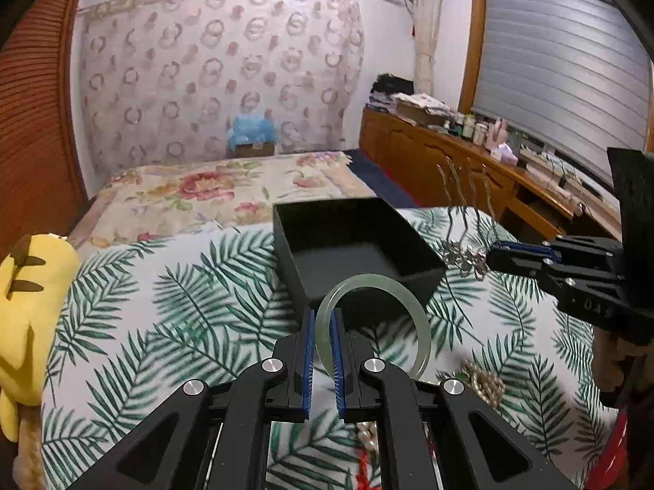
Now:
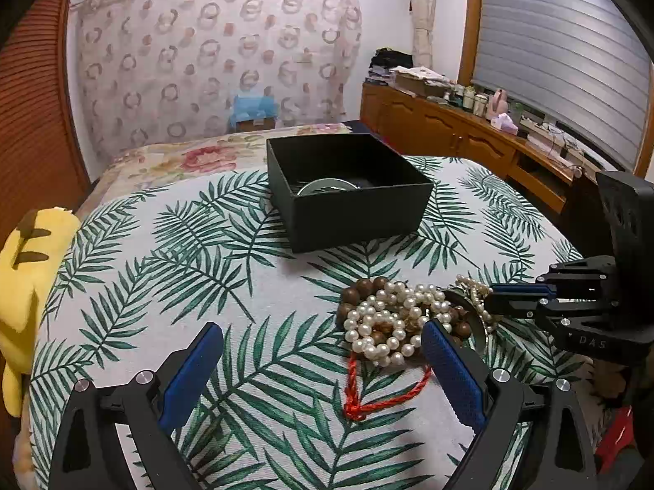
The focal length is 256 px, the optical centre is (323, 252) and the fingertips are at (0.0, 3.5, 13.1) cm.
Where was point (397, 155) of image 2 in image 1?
[411, 227]
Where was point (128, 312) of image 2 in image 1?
[137, 394]
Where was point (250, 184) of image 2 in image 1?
[254, 248]
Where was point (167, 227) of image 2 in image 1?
[169, 297]
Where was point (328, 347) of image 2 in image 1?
[341, 440]
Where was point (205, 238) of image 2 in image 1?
[211, 316]
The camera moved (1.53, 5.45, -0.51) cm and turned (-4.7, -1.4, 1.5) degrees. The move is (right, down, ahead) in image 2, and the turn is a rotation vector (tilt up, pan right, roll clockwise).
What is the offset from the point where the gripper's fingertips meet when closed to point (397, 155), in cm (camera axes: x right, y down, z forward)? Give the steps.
Same point in image 1: (411, 227)
Lens distortion: too large to triangulate
Estimated depth: about 24.3 cm
Right of the camera: about 7.7 cm
Down from the camera: about -10.0 cm
From the fingertips = (right, down, depth) - fingertips = (7.7, -10.0, 24.3) - (0.0, 3.5, 13.1) = (7.7, -13.5, 11.2) cm
If I closed now, would that point be between the fingertips? no
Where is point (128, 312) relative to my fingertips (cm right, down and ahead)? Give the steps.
Same point in image 1: (137, 394)
Lens distortion: too large to triangulate
Estimated depth: about 15.2 cm
Right of the camera: about -15.1 cm
Down from the camera: about 4.7 cm
From the fingertips = (right, down, depth) - fingertips = (-15.1, 4.7, 15.2) - (0.0, 3.5, 13.1) = (-15.1, 1.2, 2.1) cm
If I closed now, would that point be between the fingertips? no
